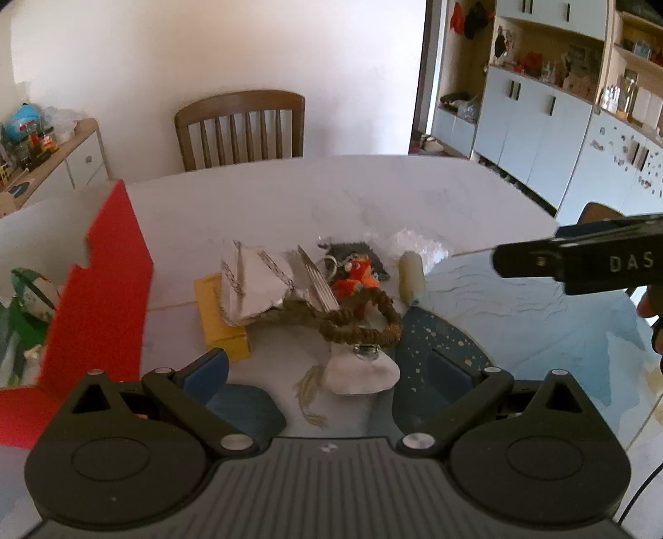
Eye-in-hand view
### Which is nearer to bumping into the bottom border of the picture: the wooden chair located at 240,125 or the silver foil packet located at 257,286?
the silver foil packet

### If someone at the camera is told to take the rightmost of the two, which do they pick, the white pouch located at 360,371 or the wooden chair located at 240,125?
the white pouch

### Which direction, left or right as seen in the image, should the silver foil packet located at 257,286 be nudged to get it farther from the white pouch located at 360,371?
left

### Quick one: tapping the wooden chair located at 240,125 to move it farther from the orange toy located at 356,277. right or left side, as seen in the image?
right

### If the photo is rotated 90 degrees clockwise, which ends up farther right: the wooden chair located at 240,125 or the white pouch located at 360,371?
the wooden chair

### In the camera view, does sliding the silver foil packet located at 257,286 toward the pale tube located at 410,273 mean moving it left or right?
right

